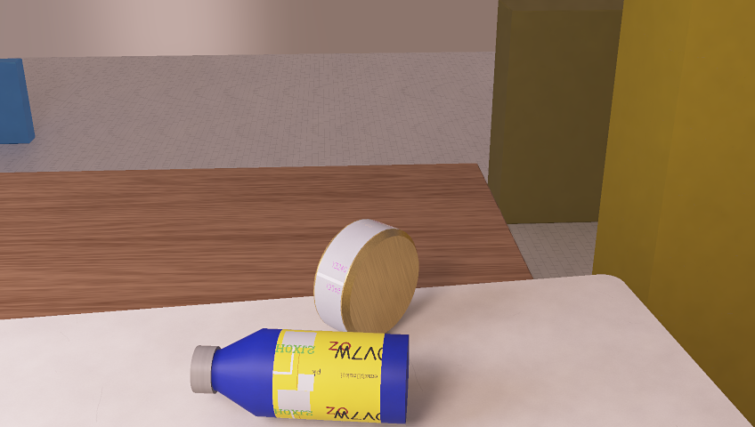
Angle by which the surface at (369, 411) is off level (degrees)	77
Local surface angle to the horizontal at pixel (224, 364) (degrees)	50
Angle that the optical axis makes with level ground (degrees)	24
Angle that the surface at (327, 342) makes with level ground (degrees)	8
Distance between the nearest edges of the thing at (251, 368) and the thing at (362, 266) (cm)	3
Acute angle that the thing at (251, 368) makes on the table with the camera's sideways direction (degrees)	5
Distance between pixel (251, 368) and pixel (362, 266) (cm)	11
